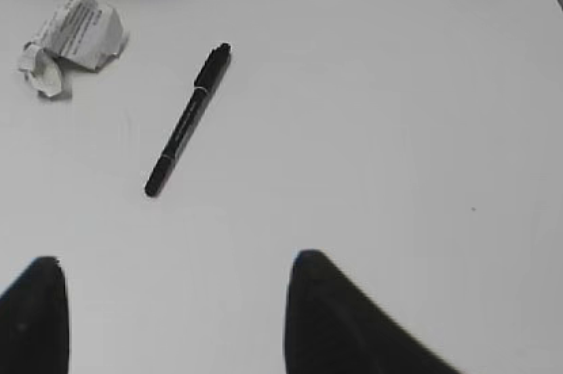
(1) Where should a robot be, left or right of the pen seen at x=189, y=119, to push it away from the side edge of the picture it's nearest?
Solution: left
(2) In a list sorted by increasing x-coordinate, would an object exactly at the image centre come after or before the paper seen at x=69, y=39?
Solution: after
(3) Would cropping away the left half of the photo leave the pen seen at x=189, y=119 in it?
Solution: no
